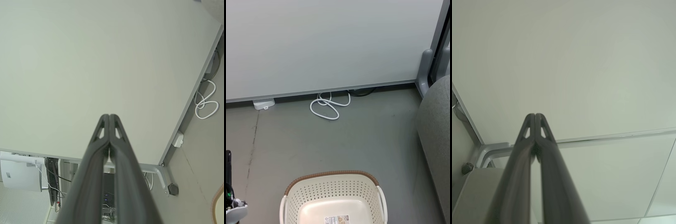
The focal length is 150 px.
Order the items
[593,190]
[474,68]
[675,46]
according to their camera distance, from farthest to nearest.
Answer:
[593,190] > [675,46] > [474,68]

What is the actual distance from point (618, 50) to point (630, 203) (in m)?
1.31

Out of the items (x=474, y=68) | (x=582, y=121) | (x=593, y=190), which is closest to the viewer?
(x=474, y=68)

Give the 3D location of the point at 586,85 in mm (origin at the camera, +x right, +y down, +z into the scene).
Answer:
(101, -126, 739)

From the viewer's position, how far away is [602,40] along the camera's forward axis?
62.9 cm

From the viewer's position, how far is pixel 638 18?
0.60 metres

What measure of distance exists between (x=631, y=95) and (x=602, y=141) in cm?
32.6

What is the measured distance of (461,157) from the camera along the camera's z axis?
2.516 ft

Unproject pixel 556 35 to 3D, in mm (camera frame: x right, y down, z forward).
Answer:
(-28, -303, 594)

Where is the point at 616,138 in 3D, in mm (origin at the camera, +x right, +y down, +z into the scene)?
(305, 156, 956)

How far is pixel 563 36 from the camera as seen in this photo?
0.60 metres

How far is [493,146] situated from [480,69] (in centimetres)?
50.3

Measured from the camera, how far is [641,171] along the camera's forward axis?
3.766ft

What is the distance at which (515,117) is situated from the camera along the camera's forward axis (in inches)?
31.46

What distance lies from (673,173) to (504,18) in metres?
1.41

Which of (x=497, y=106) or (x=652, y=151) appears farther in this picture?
(x=652, y=151)

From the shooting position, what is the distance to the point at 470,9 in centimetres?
49.3

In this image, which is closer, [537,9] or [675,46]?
[537,9]

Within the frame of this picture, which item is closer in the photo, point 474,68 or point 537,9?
point 537,9

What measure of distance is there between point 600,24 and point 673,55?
1.160 ft

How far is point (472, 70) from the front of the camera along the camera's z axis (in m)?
0.62

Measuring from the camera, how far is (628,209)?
146.4 centimetres

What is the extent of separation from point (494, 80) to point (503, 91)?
0.209 feet
